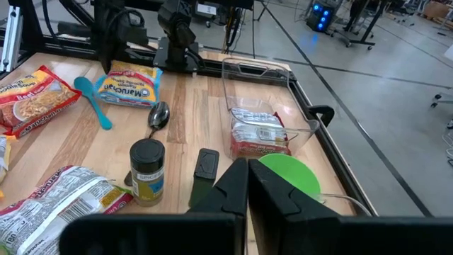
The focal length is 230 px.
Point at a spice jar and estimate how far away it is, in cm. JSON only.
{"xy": [147, 170], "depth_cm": 29.5}
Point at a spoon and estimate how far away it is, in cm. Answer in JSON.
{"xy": [159, 115], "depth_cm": 48.6}
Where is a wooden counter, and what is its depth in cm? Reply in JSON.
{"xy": [185, 106], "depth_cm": 56.0}
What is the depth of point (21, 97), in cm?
40.3
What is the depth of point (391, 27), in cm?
572.8
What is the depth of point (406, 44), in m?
5.181
